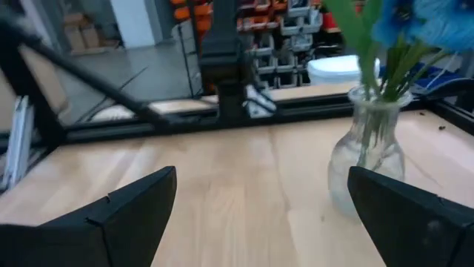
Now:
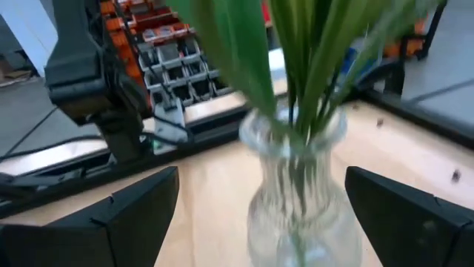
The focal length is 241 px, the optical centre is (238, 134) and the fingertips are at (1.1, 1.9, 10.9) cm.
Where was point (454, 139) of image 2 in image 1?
out of view
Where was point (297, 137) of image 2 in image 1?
[382, 99]
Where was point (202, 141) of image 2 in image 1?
[288, 115]
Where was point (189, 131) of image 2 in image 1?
[277, 106]
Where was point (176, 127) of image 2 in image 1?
[269, 101]
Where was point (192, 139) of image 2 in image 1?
[280, 112]
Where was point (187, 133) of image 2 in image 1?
[276, 107]
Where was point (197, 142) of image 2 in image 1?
[284, 115]
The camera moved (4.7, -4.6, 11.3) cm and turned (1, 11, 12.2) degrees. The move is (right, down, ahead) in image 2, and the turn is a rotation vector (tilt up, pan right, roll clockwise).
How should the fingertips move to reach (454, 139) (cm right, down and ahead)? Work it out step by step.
In image 1: out of view, so can't triangulate
Depth ≈ 25.9 cm
Right of the camera ≈ 23.5 cm
Down from the camera ≈ 0.5 cm
Offset = (right, down, depth) − fingertips = (23.5, 0.5, 25.9) − (1.1, 1.9, 10.9) = (22.4, -1.4, 15.0) cm
Between the fingers? no
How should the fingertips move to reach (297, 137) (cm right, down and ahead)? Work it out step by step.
In image 1: (382, 99)
Lens distortion: small
Without the rotation = (382, 99) rotated by (-1, -11, -12.2) degrees = (316, 84)
Disparity in y = 84 − 137 = -53 px
Pixels from centre = 84 − 134 = -50 px
Depth = (focal length × move down − pixels from centre × move ahead) ÷ disparity = (241 × (-4.6) − (-50) × 11.3) ÷ (-53) = (-1108.6 − (-565)) ÷ (-53) = -543.6 ÷ (-53) = 10.3 cm
Right of the camera = (x − centre x) × depth ÷ focal length = (297 − 238) × 10.3 ÷ 241 = 2.5 cm
Down from the camera = (y − centre y) × depth ÷ focal length = (137 − 134) × 10.3 ÷ 241 = 0.1 cm
Offset = (right, down, depth) − fingertips = (2.5, 0.1, 10.3) − (1.1, 1.9, 10.9) = (1.4, -1.8, -0.6) cm
Between the fingers? no
